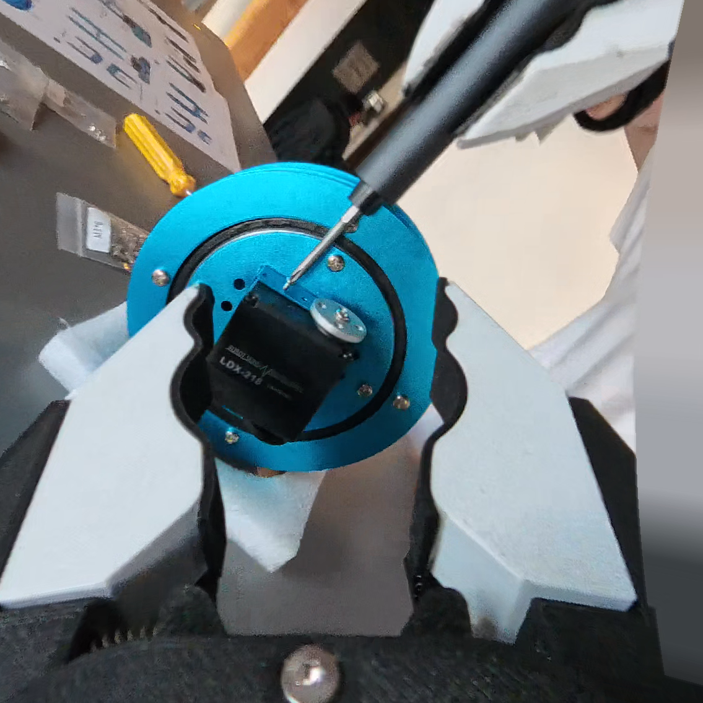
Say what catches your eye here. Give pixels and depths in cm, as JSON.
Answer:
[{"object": "black motor box", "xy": [279, 368], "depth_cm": 16.0}, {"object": "round blue disc", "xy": [265, 196], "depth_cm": 16.1}, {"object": "black screwdriver", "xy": [459, 95], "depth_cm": 13.7}, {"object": "yellow screwdriver", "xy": [158, 153], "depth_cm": 33.2}]

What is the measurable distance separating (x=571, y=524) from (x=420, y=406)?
11.6 cm

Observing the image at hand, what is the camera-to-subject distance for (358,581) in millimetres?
227

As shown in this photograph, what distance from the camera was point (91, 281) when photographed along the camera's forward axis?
218 mm

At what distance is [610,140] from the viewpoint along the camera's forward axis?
8.422 feet

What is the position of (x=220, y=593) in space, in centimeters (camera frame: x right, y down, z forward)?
(-4.4, 8.1, 17.0)

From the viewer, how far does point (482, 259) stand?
2801 mm

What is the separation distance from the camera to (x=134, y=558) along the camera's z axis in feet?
0.214

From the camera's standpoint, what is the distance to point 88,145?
29.2 cm

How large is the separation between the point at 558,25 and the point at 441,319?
0.285 ft

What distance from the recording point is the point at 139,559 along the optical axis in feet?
0.213

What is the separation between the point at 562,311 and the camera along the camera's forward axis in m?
2.449

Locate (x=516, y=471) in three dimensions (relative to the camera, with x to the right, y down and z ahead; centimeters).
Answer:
(2.5, 1.8, 7.9)
